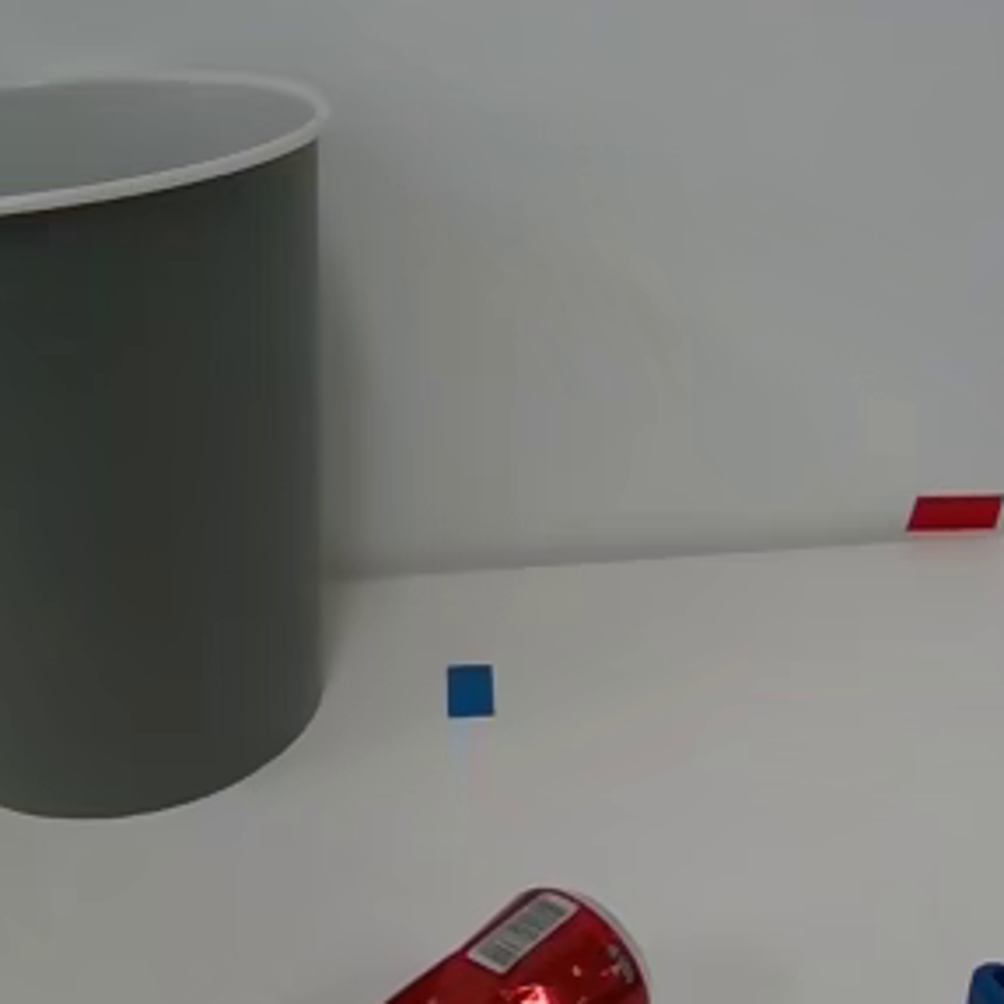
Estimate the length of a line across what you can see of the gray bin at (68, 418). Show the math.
Actual size ≈ 27.4 cm
Opposite edges: (1, 89), (1, 802)
Size in pixels = 802 − 89 = 713 px
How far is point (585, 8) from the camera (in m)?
0.534
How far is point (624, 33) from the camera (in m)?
0.539
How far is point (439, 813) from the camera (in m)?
0.500
